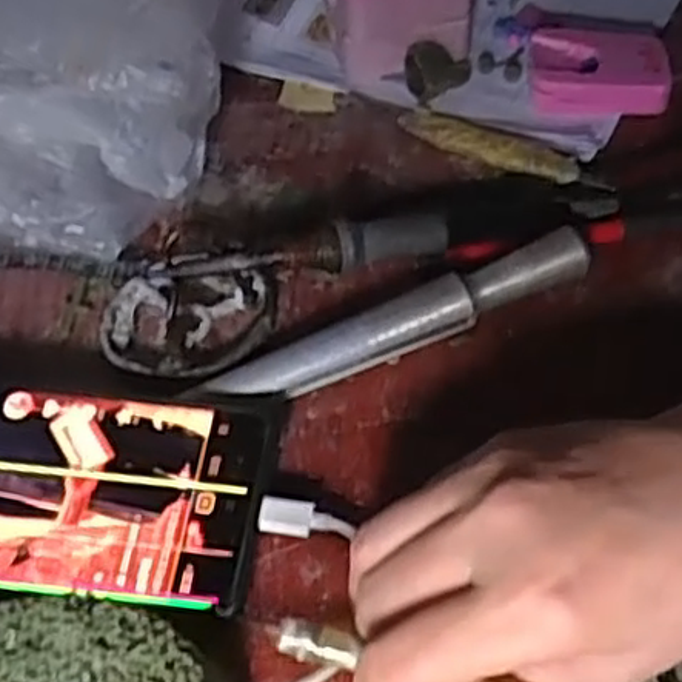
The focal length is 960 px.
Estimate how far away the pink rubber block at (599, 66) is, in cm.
50.1
